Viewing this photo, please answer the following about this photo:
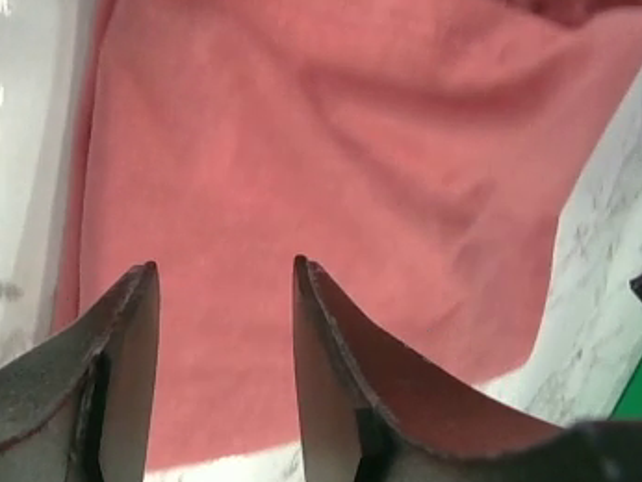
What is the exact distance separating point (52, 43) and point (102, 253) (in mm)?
62

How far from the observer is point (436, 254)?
0.927 feet

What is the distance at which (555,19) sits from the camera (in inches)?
10.45

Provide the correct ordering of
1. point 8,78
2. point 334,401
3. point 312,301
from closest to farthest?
point 334,401 → point 312,301 → point 8,78

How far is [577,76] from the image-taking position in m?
0.28

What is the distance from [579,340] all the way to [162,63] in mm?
388

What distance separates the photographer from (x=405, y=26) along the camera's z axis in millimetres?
228

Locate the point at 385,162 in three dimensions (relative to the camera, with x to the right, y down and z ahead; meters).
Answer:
(0.021, -0.027, 0.246)

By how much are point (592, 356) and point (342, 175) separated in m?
0.36

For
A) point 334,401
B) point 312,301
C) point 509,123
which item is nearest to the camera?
point 334,401

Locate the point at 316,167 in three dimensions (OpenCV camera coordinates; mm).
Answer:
(-2, -24, 234)

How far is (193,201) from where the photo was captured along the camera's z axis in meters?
0.22

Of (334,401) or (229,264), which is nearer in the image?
(334,401)

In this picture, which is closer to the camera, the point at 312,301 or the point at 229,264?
the point at 312,301

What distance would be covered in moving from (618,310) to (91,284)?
0.41 m

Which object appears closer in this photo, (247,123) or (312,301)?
(312,301)

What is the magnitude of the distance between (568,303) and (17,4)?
38.1 cm

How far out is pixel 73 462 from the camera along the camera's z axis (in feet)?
0.24

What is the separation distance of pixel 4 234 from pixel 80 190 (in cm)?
2.4

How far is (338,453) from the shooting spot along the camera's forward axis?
89 mm

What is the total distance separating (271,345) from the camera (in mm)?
256

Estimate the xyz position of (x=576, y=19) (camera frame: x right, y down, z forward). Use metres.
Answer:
(0.092, -0.081, 0.270)

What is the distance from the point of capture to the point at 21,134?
0.597 ft
